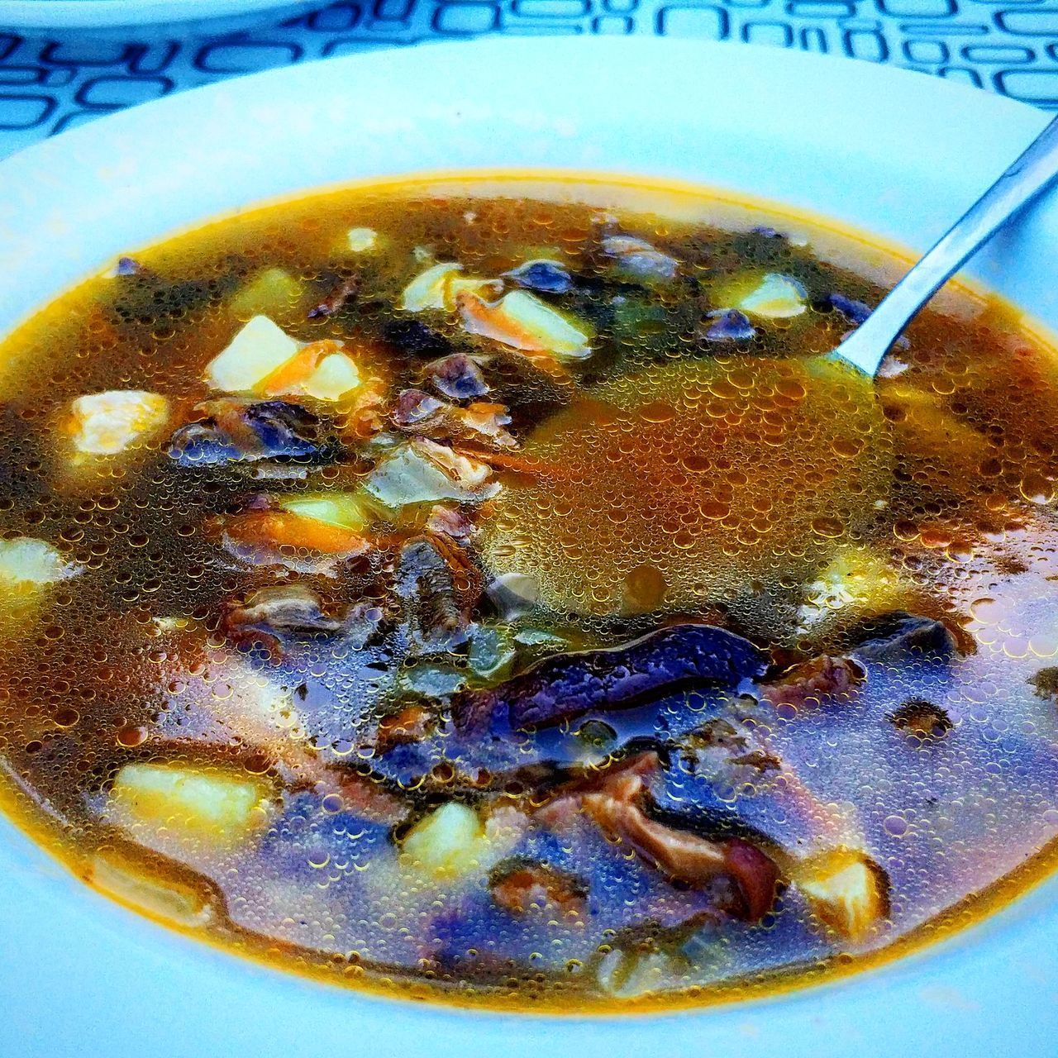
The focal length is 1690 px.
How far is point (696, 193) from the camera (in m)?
0.332
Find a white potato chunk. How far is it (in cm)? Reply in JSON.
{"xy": [188, 802], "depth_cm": 22.7}
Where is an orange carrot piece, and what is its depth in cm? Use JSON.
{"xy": [293, 532], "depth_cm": 26.0}
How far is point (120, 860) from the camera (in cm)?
22.1
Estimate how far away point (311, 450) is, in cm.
27.6
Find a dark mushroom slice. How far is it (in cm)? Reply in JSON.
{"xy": [612, 677], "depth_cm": 23.6}
